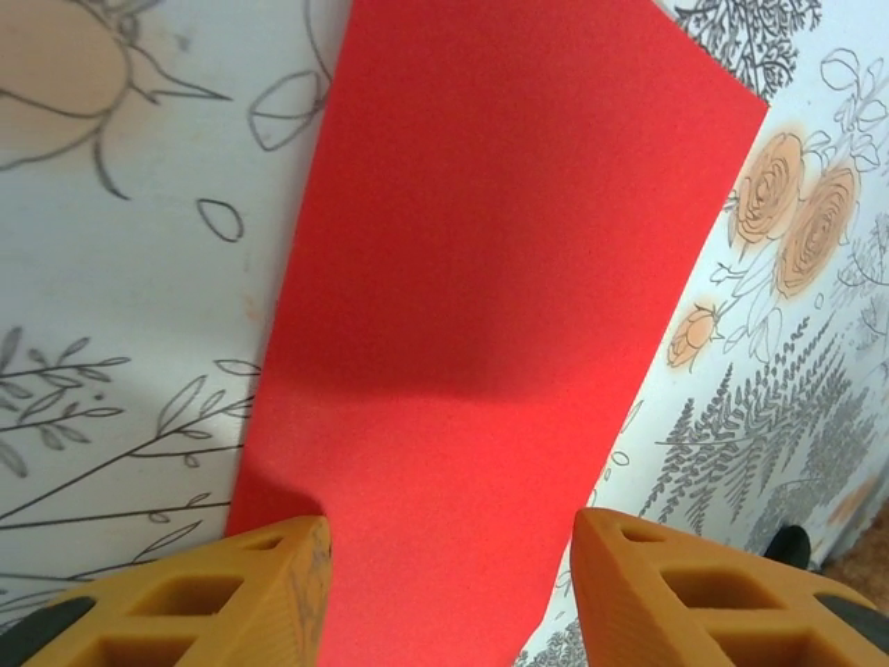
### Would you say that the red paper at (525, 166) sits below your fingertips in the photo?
No.

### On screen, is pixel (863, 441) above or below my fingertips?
Above.

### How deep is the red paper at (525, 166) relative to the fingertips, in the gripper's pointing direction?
~0.7 inches.

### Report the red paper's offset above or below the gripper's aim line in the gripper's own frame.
2.3 inches up.

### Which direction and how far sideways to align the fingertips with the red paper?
0.4 inches to the right.

